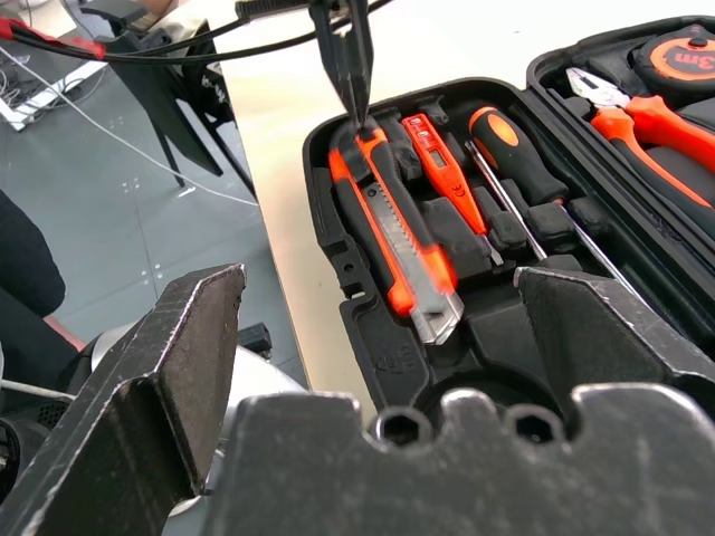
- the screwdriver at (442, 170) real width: 17 millimeters.
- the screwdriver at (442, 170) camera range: 247 millimeters.
